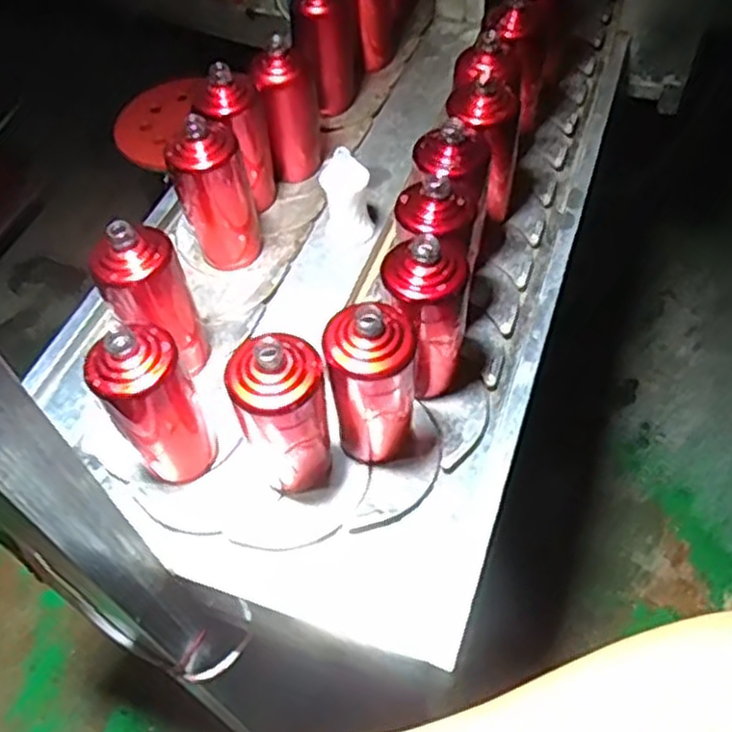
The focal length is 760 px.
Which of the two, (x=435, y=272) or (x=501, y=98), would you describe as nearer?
(x=435, y=272)

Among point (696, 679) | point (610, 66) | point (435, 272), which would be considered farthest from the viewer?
point (610, 66)

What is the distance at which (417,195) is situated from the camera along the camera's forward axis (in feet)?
2.511

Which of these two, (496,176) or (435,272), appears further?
(496,176)

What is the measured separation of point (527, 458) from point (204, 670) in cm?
87.4

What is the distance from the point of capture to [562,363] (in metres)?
1.692

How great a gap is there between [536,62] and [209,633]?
0.817 metres

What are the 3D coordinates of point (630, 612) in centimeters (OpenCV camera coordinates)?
(48.2, 44.9, 139.2)

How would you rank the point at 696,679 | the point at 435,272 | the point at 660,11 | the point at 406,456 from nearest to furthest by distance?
the point at 696,679, the point at 435,272, the point at 406,456, the point at 660,11

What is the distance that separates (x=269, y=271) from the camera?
0.960 metres

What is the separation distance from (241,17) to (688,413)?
3.997 ft

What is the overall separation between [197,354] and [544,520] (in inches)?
33.81

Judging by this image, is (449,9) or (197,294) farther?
(449,9)

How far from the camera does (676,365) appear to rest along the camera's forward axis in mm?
1687

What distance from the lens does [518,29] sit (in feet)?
3.199

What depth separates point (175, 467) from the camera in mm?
772

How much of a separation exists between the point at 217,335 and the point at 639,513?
98.2cm

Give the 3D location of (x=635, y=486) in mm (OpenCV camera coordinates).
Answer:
(540, 242, 1530)

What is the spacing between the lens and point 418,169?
2.704 ft

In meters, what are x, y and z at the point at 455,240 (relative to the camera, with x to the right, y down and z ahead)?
(0.089, -0.126, 0.762)

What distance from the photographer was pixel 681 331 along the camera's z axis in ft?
6.205

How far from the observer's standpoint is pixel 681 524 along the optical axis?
1.485 m

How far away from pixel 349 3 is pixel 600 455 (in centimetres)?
98.2
